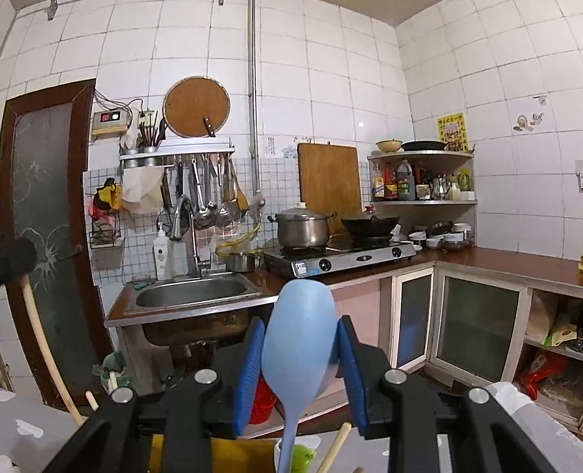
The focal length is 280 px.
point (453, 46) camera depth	1510 mm
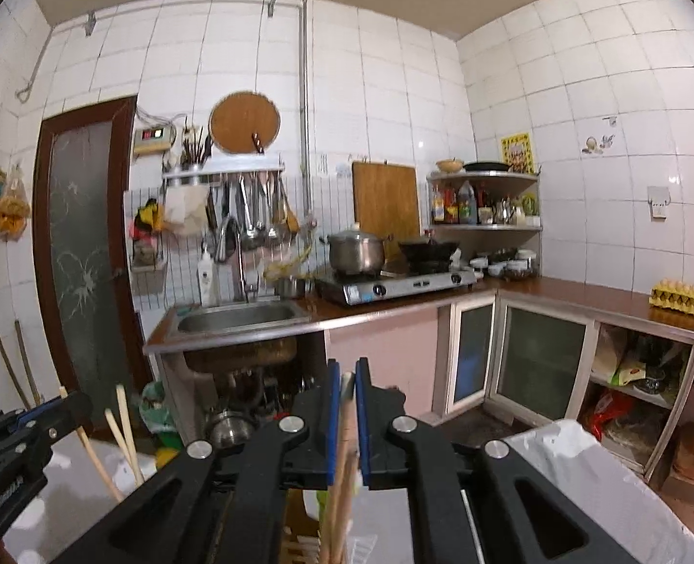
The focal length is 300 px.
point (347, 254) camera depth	1238 mm
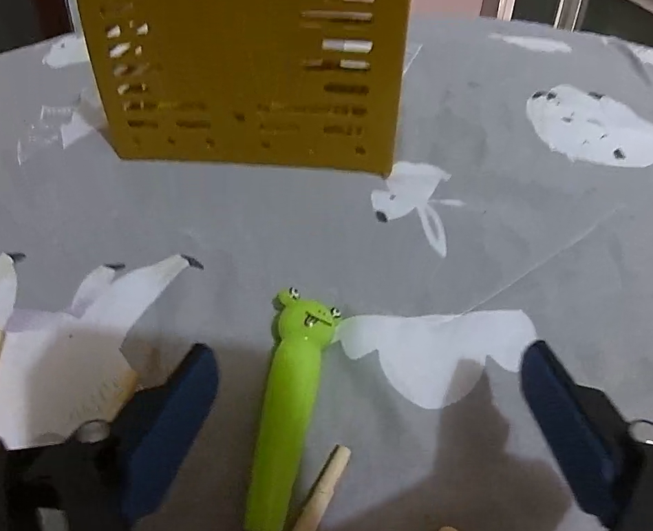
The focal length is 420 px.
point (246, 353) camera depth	141 mm
